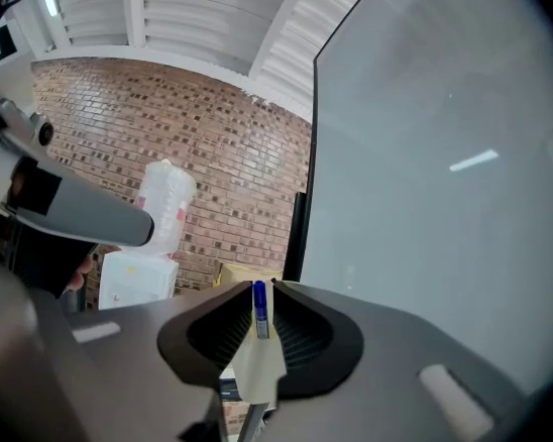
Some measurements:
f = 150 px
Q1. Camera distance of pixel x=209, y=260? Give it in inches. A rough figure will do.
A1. about 37 in

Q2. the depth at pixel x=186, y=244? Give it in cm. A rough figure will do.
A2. about 88 cm

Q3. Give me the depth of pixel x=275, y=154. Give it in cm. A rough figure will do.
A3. about 128 cm

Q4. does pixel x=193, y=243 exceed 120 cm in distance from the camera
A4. no

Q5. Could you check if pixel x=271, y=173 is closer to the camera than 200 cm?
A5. yes

